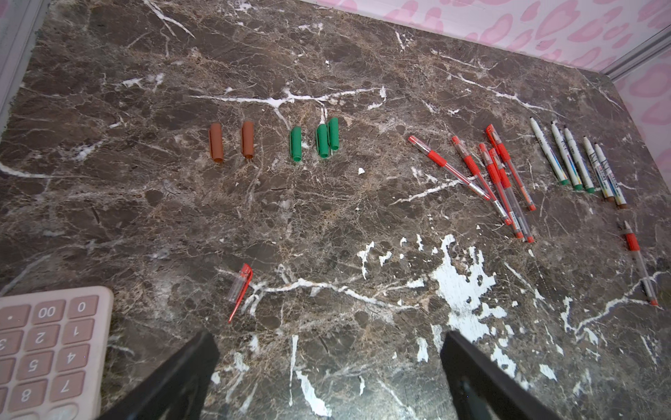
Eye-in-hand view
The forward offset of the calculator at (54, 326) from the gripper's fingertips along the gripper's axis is 0.065 m.
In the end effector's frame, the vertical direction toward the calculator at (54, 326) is down.
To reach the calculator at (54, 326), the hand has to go left.
